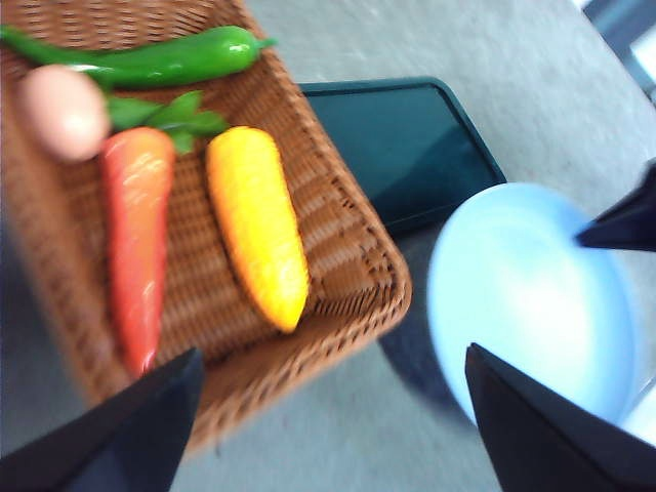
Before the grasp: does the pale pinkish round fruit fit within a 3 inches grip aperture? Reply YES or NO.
YES.

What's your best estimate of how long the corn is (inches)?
Approximately 5.4 inches.

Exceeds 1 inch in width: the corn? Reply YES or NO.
YES.

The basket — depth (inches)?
Approximately 12.7 inches.

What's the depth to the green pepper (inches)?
Approximately 12.7 inches.

